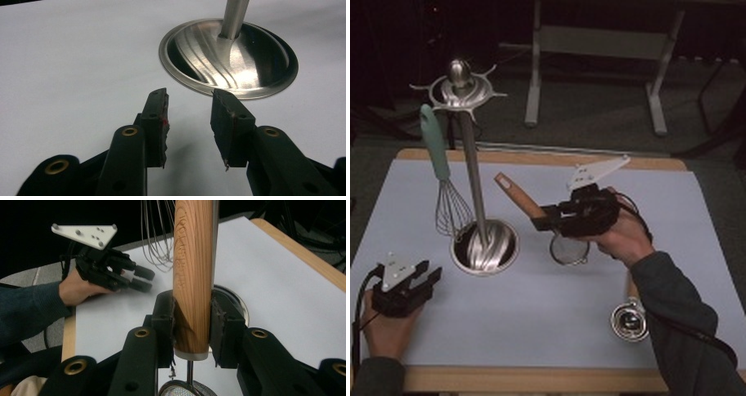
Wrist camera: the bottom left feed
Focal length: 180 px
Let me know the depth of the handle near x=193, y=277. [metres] 0.092
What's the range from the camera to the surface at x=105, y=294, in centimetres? 39.5
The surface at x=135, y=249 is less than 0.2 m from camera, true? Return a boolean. False
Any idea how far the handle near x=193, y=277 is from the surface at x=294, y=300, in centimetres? 31.6
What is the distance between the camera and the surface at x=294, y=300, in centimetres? 32.4
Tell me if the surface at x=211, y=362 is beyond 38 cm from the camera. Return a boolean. False
